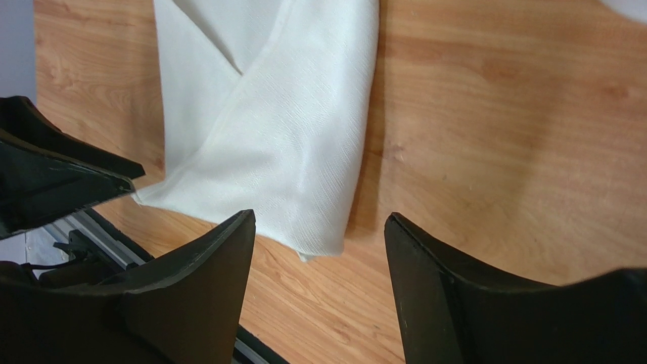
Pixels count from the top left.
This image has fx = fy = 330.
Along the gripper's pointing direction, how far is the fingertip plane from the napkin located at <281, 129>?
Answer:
~112 millimeters
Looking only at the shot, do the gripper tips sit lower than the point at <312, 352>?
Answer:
no
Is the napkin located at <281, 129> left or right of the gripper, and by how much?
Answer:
30 millimeters left
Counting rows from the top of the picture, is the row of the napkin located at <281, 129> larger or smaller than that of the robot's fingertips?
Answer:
smaller
